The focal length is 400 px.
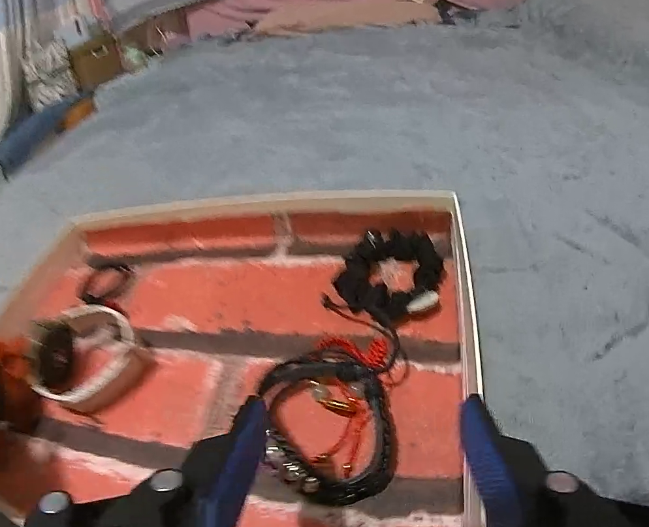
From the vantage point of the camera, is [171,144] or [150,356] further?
[171,144]

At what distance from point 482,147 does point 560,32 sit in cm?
82.8

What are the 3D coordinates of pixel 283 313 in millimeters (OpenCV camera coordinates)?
(-24, 29, 237)

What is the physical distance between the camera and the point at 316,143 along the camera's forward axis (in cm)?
41.9

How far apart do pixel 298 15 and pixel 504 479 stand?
1571mm

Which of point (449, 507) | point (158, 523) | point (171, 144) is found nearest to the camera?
point (158, 523)

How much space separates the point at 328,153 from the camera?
0.394 meters

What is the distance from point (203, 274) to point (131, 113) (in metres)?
0.637

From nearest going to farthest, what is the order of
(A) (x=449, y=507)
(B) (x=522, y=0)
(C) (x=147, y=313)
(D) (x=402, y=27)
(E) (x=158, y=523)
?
(E) (x=158, y=523)
(A) (x=449, y=507)
(C) (x=147, y=313)
(D) (x=402, y=27)
(B) (x=522, y=0)

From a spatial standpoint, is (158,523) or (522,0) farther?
(522,0)

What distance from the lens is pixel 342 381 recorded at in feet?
0.607

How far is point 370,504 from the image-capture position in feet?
0.467

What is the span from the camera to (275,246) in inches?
11.35

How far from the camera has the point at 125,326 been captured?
208 mm

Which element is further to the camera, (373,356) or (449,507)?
(373,356)

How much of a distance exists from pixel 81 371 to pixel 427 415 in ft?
0.703

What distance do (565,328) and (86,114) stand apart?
1.993 metres

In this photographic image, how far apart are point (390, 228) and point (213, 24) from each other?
1.691m

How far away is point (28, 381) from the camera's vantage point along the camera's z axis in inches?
7.51

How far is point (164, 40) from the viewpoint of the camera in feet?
5.220

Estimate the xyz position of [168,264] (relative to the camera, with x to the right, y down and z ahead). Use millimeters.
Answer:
(-121, -1, 296)

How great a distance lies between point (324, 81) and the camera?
2.044 feet

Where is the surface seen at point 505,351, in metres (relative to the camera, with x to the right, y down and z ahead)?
(0.094, 0.045, 0.193)
